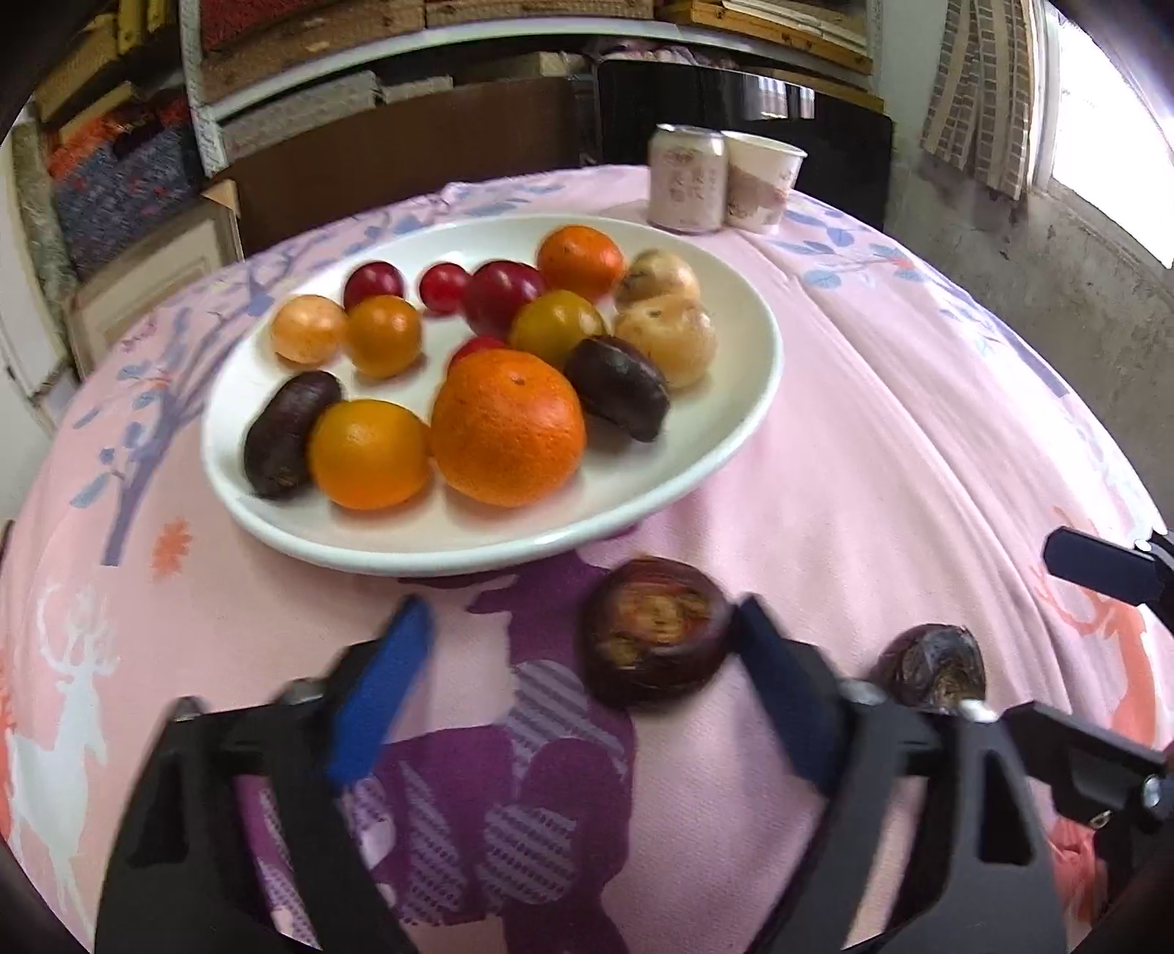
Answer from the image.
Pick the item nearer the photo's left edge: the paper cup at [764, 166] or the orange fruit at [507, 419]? The orange fruit.
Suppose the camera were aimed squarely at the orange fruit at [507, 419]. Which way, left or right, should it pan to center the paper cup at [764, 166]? Right.
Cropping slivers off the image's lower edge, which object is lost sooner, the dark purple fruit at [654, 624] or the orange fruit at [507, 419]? The dark purple fruit.
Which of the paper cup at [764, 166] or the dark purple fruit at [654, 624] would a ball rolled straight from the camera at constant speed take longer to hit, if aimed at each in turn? The paper cup.
